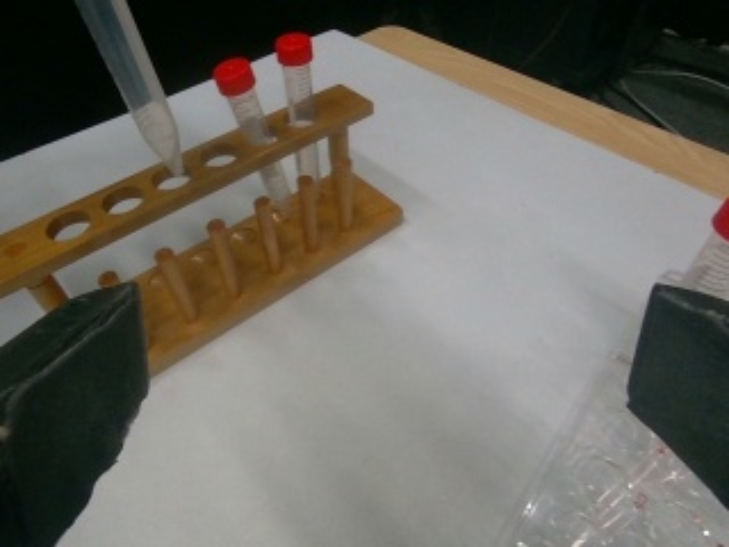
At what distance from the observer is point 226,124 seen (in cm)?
46.9

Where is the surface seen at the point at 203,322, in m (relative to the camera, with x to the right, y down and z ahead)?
(-0.096, 0.029, 0.291)

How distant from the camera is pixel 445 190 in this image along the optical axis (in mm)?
394

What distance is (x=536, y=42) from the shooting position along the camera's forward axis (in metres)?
1.434

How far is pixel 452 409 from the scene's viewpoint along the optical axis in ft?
0.887

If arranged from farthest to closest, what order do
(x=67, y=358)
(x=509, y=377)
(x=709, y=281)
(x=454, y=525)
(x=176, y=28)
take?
(x=176, y=28) → (x=509, y=377) → (x=454, y=525) → (x=709, y=281) → (x=67, y=358)

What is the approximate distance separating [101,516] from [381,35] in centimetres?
60.1

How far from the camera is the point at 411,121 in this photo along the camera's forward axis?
0.461 m

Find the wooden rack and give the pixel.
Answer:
[137, 206]

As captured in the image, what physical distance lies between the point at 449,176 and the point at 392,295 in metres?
0.133

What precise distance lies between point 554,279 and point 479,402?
0.354 feet

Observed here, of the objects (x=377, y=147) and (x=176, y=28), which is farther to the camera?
(x=176, y=28)

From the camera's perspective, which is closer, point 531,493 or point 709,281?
point 709,281

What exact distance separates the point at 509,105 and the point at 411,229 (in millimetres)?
232

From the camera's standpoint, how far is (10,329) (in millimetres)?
306

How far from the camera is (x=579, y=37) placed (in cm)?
145.3

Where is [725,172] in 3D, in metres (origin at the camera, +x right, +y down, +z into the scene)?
(0.306, -0.086, 0.436)

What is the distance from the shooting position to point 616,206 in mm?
378
